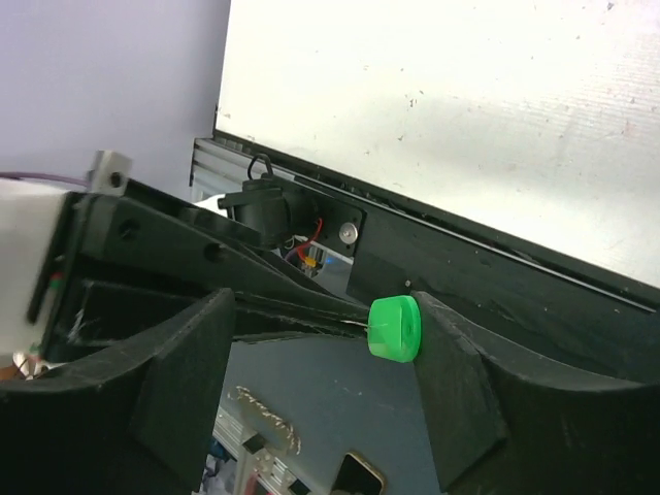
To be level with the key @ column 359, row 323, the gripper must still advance 0.7 cm.
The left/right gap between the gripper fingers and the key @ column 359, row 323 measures 1.7 cm right.
